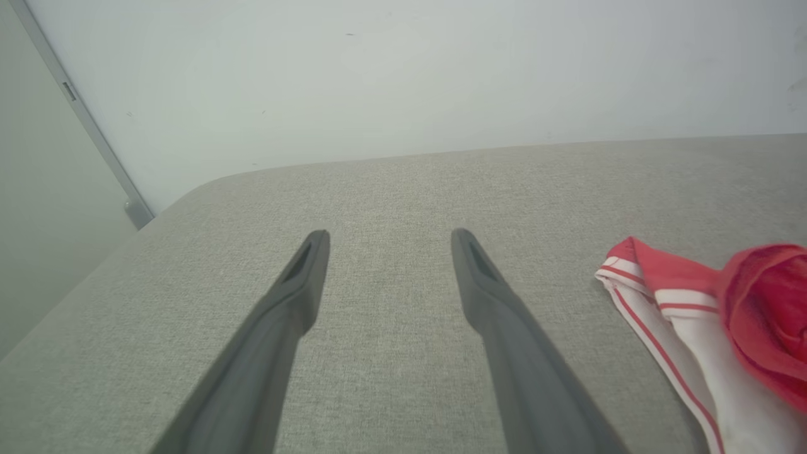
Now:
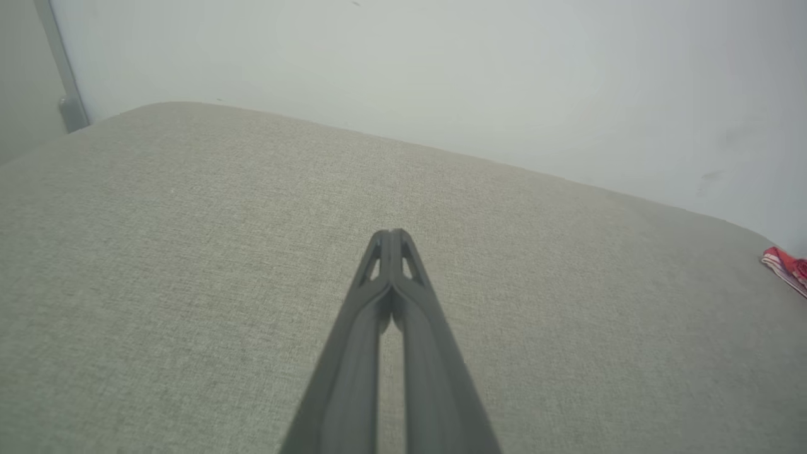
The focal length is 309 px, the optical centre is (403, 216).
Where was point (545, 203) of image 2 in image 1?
[606, 178]
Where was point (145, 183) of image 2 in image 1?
[197, 271]
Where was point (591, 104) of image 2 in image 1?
[628, 50]
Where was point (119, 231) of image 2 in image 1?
[181, 327]
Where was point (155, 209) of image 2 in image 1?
[209, 295]
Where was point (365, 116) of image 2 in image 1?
[390, 138]
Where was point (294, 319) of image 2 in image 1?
[358, 387]
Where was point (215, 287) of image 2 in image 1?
hidden
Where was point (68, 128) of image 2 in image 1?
[137, 227]
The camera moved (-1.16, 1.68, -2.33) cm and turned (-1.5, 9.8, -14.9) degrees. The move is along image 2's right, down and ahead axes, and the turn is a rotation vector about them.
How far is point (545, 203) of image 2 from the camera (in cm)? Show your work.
Same point in image 1: (606, 178)
Lens distortion: small
Corrected for the turn = (606, 178) rotated by (1.5, -9.8, 14.9) degrees = (542, 216)
Parallax in y = 216 − 203 = 13 px
Pixels from centre = 216 − 216 = 0 px
Depth = (focal length × move down − pixels from centre × move ahead) ÷ parallax = (309 × 1.68 − 0 × (-2.33)) ÷ 13 = (519.12 − 0) ÷ 13 = 519.12 ÷ 13 = 39.9 cm
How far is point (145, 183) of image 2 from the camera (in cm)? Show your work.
Same point in image 1: (197, 271)
Lens distortion: too large to triangulate
Depth by eye ≈ 27.5 cm
